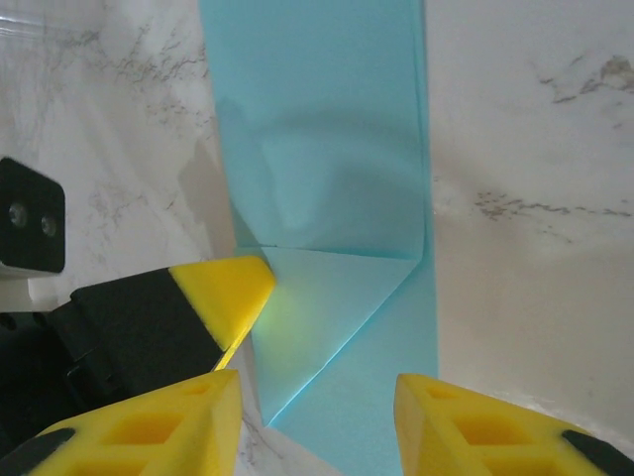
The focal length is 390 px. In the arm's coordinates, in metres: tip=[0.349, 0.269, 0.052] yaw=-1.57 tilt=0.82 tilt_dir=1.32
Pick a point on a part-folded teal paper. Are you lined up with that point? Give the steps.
Part-folded teal paper: pixel (320, 93)
Where the gripper would land if lowered straight down: (412, 337)
Offset right in the image ≈ -0.038 m
Offset up in the image ≈ 0.073 m
Image right, in the arm's axes = (cos(yaw), sin(yaw)) = (cos(-1.57), sin(-1.57)) = (0.001, -1.000)
Image up, in the arm's axes = (-sin(yaw), cos(yaw)) = (1.000, 0.001)
Move = offset right × image right + offset up × image up = -0.038 × (0.001, -1.000) + 0.073 × (1.000, 0.001) = (0.073, 0.038) m
Target = tip + move = (0.349, 0.269) + (0.073, 0.038) = (0.422, 0.307) m
Length of the move = √(0.073² + 0.038²) = 0.082 m
Lined up (within 0.02 m)? 0.082 ≥ 0.02, so no
